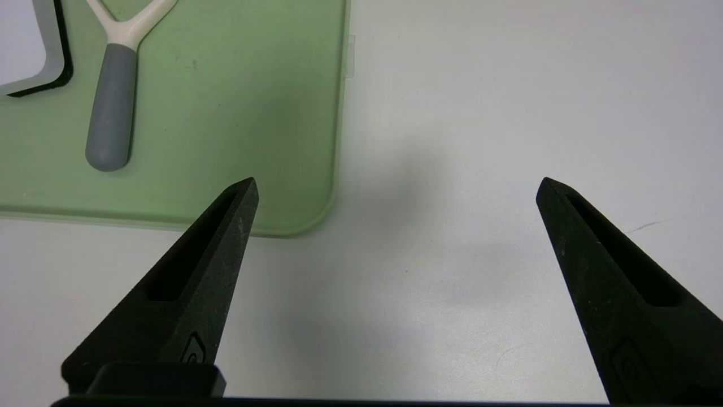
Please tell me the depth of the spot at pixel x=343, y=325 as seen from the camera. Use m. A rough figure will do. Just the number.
0.24

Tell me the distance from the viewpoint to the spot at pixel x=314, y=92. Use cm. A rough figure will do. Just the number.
25

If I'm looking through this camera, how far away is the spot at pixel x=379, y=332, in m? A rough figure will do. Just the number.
0.24

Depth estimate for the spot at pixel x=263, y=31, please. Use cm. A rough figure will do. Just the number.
26

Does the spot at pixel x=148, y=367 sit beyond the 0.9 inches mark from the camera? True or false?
true

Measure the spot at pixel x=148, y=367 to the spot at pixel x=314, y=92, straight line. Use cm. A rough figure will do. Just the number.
22

